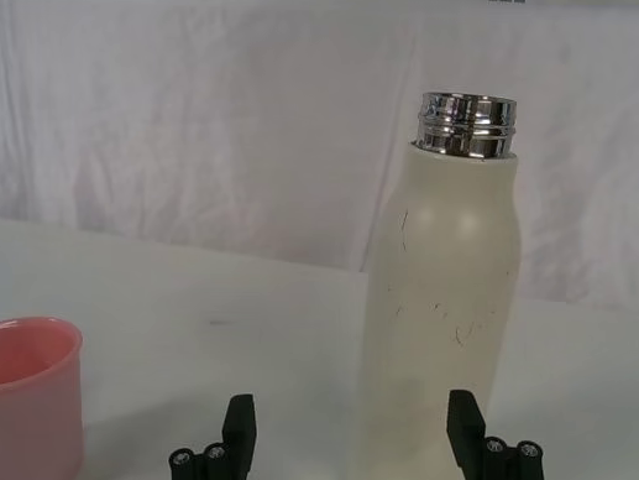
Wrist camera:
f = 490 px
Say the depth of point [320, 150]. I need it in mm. Roughly 608 mm.
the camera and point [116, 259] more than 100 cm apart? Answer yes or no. No
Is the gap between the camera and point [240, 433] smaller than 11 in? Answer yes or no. Yes
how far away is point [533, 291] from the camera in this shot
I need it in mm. Close to 605 mm.
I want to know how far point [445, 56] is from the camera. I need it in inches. It's about 21.4 in away.
